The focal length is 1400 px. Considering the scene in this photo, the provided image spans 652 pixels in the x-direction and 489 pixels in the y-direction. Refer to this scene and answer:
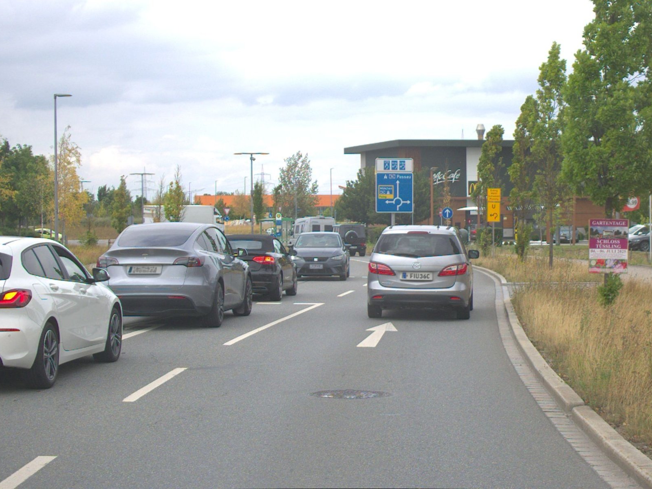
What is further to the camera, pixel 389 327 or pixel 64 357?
pixel 389 327

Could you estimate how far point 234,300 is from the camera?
21554mm

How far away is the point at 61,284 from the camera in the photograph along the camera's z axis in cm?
1364

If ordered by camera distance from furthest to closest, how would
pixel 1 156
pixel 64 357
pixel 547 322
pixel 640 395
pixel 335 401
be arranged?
pixel 1 156 → pixel 547 322 → pixel 64 357 → pixel 335 401 → pixel 640 395

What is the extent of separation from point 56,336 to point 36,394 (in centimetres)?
56

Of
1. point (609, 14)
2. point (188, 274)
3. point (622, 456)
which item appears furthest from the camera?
point (609, 14)

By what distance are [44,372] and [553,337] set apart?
23.4ft

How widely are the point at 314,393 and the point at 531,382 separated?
7.97ft

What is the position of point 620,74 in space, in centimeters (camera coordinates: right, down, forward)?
(459, -264, 2172)

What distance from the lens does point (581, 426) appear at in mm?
10911

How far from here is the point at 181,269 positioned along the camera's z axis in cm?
2063

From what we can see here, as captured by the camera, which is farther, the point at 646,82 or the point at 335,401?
the point at 646,82

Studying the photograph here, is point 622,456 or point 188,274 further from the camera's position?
point 188,274

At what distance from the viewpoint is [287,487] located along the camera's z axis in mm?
8346

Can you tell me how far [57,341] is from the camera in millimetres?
13011

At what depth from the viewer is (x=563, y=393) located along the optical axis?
40.9 feet

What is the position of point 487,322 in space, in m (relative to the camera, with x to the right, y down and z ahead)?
(2.68, 1.30, 23.18)

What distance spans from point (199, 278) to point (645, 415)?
1165 centimetres

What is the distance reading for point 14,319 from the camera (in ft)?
41.2

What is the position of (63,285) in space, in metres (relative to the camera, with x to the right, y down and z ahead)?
(-2.56, 0.39, 13.62)

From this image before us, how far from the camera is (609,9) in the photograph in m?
21.8

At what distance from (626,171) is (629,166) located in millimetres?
164

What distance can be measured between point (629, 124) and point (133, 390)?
35.1 feet
